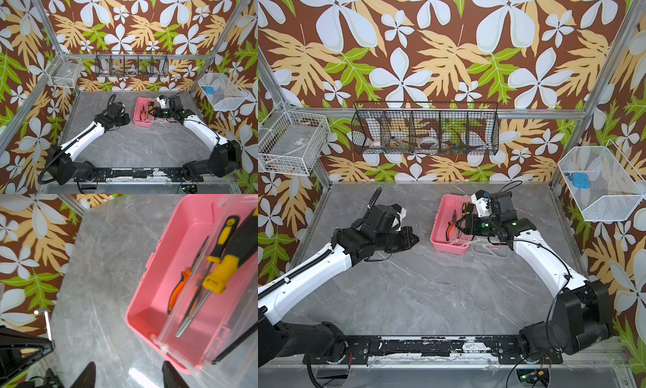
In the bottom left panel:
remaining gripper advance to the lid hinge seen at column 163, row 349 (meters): 0.07
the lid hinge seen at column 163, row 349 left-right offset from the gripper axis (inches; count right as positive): 2
